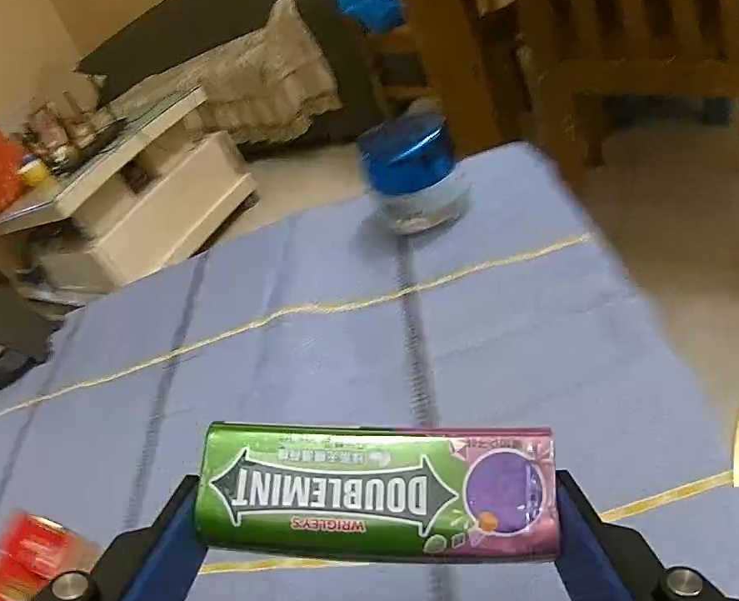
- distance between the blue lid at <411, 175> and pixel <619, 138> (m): 1.140
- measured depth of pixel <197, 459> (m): 0.254
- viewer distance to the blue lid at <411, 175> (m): 0.307
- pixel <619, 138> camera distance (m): 1.189
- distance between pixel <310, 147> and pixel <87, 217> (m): 0.880
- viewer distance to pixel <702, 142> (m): 1.059
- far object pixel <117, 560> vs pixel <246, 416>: pixel <246, 416>
